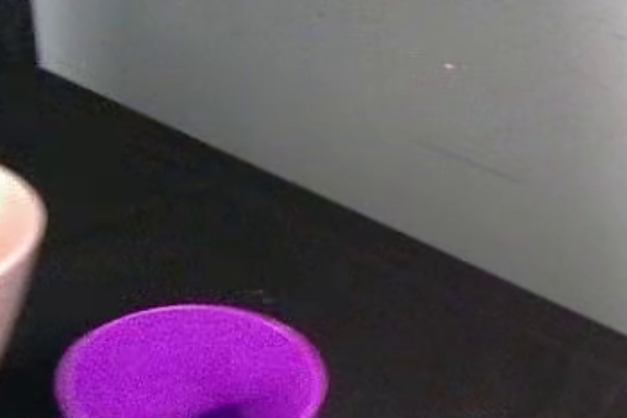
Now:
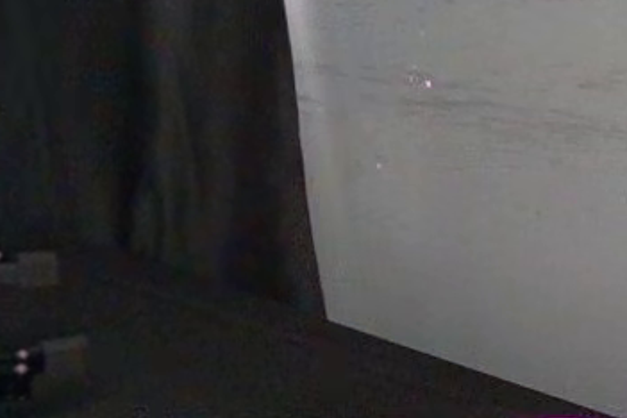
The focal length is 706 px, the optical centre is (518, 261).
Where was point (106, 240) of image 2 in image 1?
out of view
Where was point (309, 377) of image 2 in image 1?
[3, 121]
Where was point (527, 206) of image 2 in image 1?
[311, 5]
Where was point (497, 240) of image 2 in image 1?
[273, 37]
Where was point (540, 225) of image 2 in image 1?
[322, 29]
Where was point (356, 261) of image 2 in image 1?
[105, 34]
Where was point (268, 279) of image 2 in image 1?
out of view
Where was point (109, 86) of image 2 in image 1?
out of view
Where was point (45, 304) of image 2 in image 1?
out of view
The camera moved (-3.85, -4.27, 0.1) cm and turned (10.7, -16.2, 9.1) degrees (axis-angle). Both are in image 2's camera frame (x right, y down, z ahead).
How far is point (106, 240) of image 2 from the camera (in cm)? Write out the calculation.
Same point in image 1: out of view, so can't triangulate
Estimated depth ≈ 93.0 cm
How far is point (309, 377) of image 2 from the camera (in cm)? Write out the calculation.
Same point in image 1: (3, 121)
Lens distortion: too large to triangulate
Estimated depth ≈ 52.8 cm
